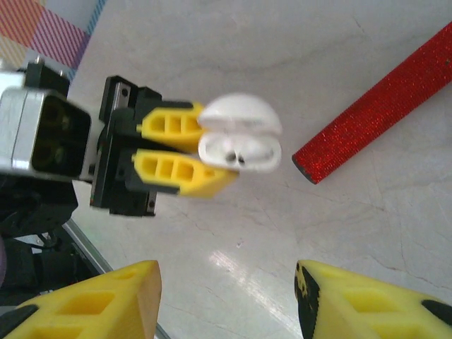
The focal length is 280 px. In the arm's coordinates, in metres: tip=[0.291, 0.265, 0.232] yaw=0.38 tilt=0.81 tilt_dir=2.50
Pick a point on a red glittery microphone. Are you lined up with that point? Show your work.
Red glittery microphone: at (424, 73)
Going straight down, the gripper lands at: (331, 243)
Gap right in the picture ≈ 0.094 m
Gap up in the picture ≈ 0.140 m
Picture right, in the arm's axes = (cos(yaw), sin(yaw)) = (cos(0.38), sin(0.38)) = (0.929, 0.371)
Picture up, in the arm's axes = (-sin(yaw), cos(yaw)) = (-0.371, 0.929)
Move = gap right × picture right + gap up × picture up = 0.094 × (0.929, 0.371) + 0.140 × (-0.371, 0.929) = (0.035, 0.165) m
New position = tip + move = (0.291, 0.265) + (0.035, 0.165) = (0.326, 0.430) m
Length of the move = √(0.035² + 0.165²) = 0.169 m
Lined up (within 0.02 m)? 0.169 ≥ 0.02, so no
